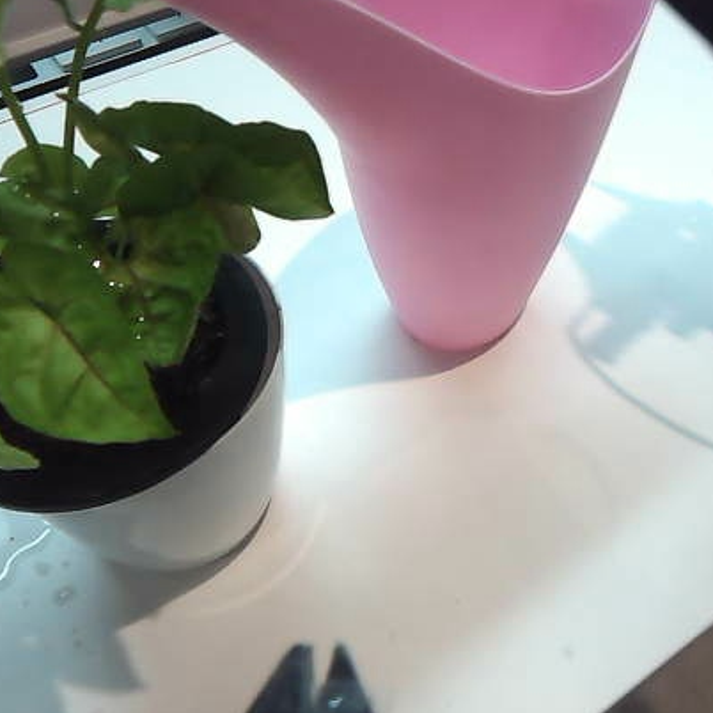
Before grasping the watering can, what lateral and vertical alignment move is needed?
=> right: 0.029 m / up: 0.030 m
Does the plant appear on the right-hand side relative to the gripper?
=> no
if the hand moves 0.2 m straight ahead, does it still fall short of the plant
=> no
Can you tell how far the watering can is from the camera?
=> 0.272 m
